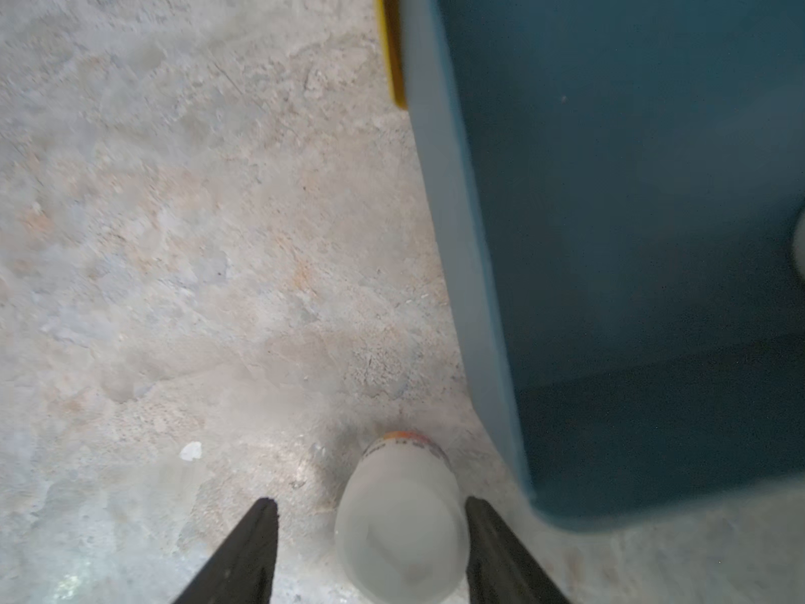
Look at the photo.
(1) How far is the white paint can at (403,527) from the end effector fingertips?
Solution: Roughly 1.5 cm.
